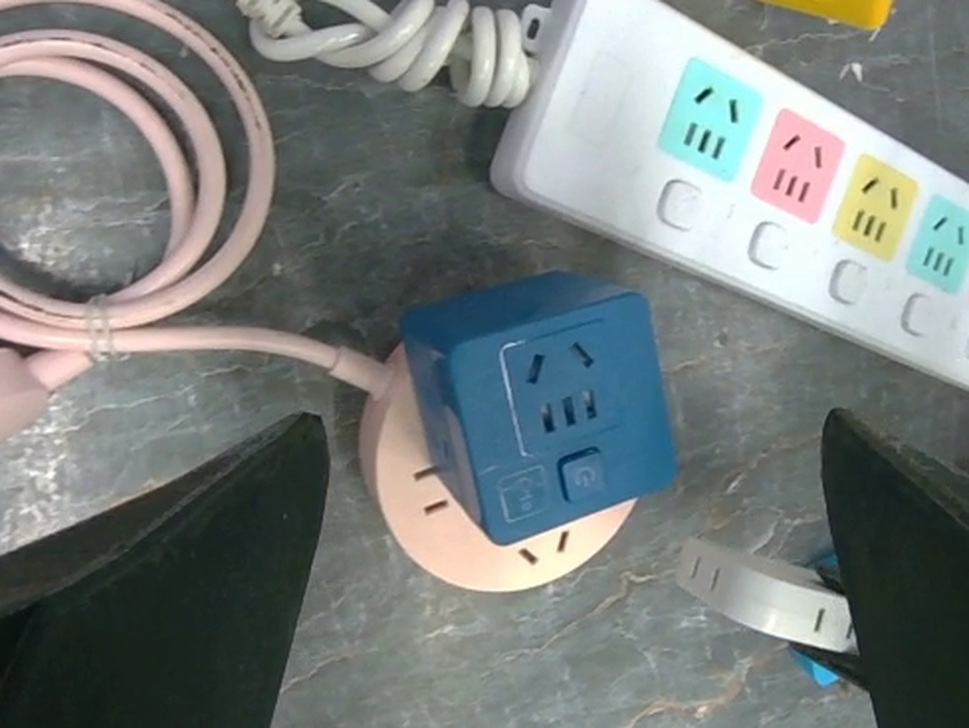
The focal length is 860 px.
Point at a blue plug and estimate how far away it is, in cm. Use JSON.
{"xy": [530, 352], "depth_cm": 22.6}
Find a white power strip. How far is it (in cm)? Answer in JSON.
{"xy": [670, 143], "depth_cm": 29.5}
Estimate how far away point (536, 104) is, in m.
0.28
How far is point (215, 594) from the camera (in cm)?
10.2
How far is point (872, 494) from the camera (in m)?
0.12
